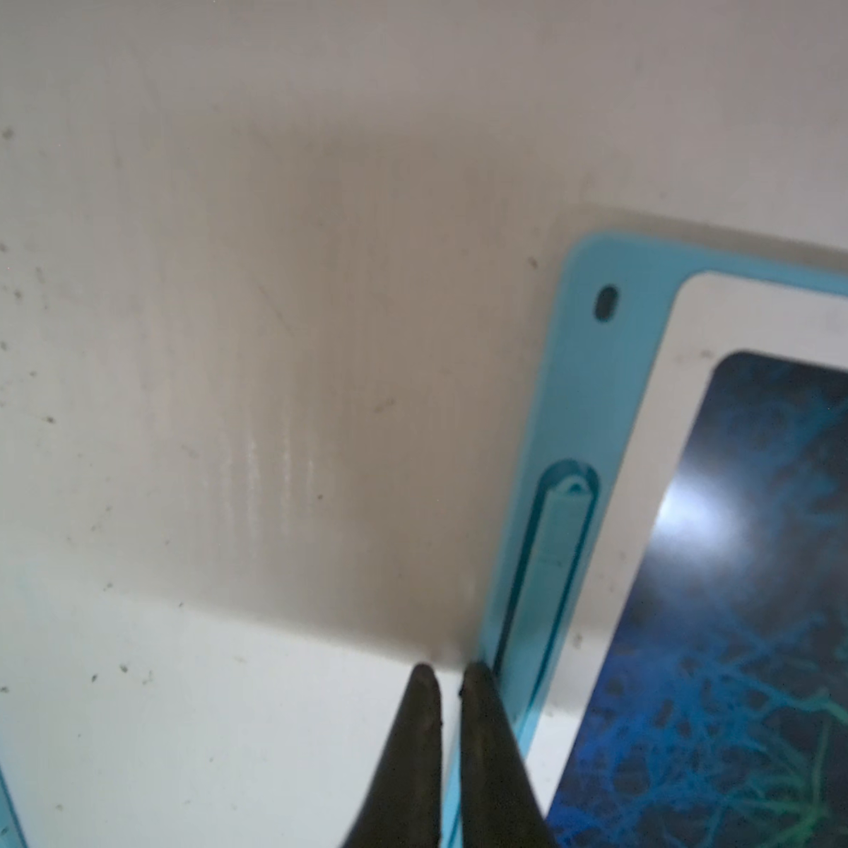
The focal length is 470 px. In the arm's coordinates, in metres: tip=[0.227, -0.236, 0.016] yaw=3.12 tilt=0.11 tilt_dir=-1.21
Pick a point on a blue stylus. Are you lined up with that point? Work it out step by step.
Blue stylus: at (554, 543)
Going straight down, the gripper lands at: (455, 659)
Error right in the picture ≈ 0.018 m
Error up in the picture ≈ 0.030 m
Picture right, in the arm's axes = (cos(yaw), sin(yaw)) = (cos(3.12), sin(3.12)) = (-1.000, 0.022)
Picture up, in the arm's axes = (-sin(yaw), cos(yaw)) = (-0.022, -1.000)
Move = error right × picture right + error up × picture up = 0.018 × (-1.000, 0.022) + 0.030 × (-0.022, -1.000) = (-0.019, -0.030) m
Target = tip + move = (0.227, -0.236) + (-0.019, -0.030) = (0.208, -0.266) m
Length of the move = √((-0.019)² + (-0.030)²) = 0.036 m
Lined up (within 0.02 m)? 0.036 ≥ 0.02, so no
